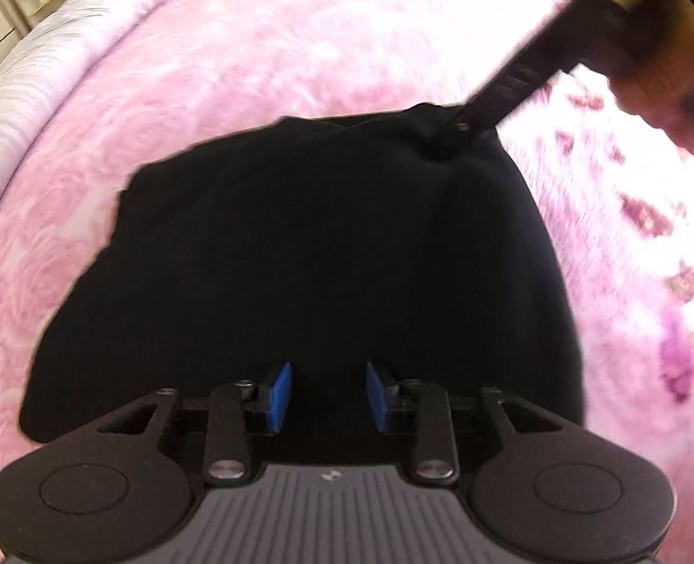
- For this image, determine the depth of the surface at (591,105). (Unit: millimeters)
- That's 271 millimeters.
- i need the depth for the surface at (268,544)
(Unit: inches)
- Roughly 1.7 inches from the viewpoint.
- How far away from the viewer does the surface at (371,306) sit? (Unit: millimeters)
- 173 millimeters or so.
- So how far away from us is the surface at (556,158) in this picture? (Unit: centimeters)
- 24.7 centimeters.
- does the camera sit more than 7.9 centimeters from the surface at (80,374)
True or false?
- true
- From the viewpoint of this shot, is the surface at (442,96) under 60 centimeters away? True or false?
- true
